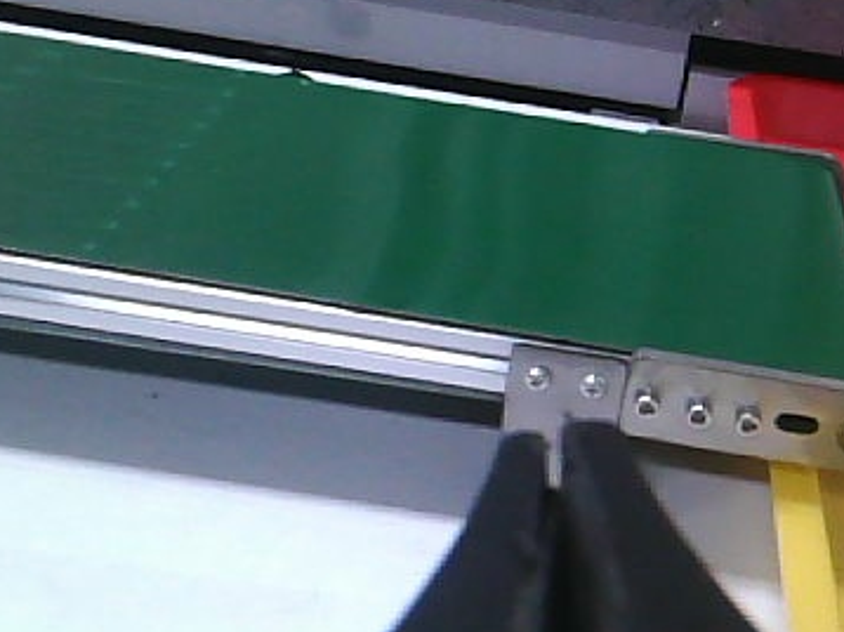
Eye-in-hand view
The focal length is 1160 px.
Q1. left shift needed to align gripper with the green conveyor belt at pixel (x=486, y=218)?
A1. Yep

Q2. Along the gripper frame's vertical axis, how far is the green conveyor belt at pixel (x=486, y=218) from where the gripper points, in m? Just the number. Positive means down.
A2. 0.068

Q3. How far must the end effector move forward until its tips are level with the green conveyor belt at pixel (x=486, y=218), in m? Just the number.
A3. 0.256

